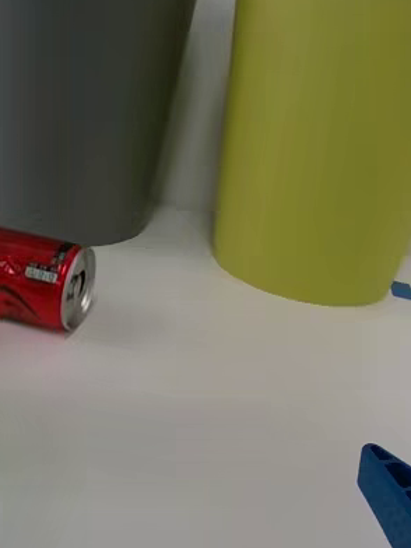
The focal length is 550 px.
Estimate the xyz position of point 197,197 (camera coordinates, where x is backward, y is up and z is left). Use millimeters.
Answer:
(-591, 80, 9)

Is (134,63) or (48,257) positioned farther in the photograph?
(134,63)

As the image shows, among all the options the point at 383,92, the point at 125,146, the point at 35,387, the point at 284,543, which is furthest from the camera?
the point at 125,146

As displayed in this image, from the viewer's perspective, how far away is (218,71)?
1.747 feet

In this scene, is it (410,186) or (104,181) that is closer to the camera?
(410,186)

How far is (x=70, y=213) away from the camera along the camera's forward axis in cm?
44.4

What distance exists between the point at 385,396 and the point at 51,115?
0.299 meters

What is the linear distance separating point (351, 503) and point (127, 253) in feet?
0.933

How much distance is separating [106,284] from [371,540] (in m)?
0.250

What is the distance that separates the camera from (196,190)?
58.7 cm

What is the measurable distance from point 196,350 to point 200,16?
0.330 m

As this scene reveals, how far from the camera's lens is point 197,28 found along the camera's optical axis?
1.696 feet

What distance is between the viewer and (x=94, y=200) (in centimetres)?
44.7

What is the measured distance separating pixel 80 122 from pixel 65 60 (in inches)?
1.75

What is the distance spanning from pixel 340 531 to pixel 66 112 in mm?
328

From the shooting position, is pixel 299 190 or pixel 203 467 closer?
pixel 203 467

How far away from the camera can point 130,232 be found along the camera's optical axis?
493 millimetres

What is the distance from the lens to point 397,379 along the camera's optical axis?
351 mm

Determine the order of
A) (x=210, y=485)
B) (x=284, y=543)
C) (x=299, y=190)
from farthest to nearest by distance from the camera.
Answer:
(x=299, y=190) > (x=210, y=485) > (x=284, y=543)

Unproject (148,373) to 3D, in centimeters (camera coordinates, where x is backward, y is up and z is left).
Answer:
(-30.6, -5.7, 3.2)

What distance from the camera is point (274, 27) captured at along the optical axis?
372 mm

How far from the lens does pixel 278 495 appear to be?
23.9cm

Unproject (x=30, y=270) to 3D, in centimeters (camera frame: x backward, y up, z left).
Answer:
(-30.7, 0.2, 10.0)
